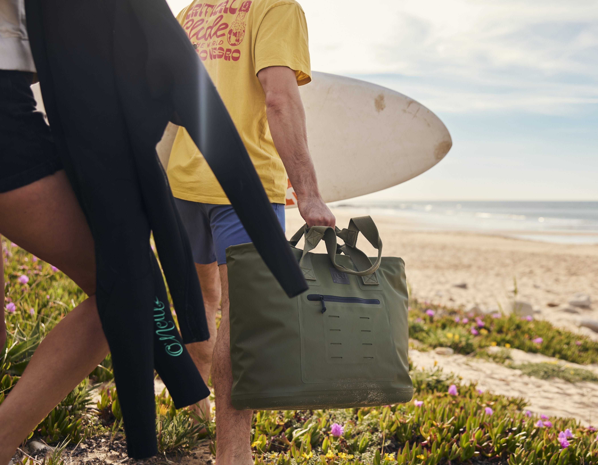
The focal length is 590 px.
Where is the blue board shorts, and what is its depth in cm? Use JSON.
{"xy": [215, 229], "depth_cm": 165.3}
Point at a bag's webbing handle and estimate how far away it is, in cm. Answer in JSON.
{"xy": [346, 248], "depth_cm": 161.3}
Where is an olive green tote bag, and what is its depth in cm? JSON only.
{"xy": [320, 325], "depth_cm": 145.5}
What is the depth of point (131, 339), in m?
1.20
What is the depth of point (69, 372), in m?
1.24
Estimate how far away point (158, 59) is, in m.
1.14
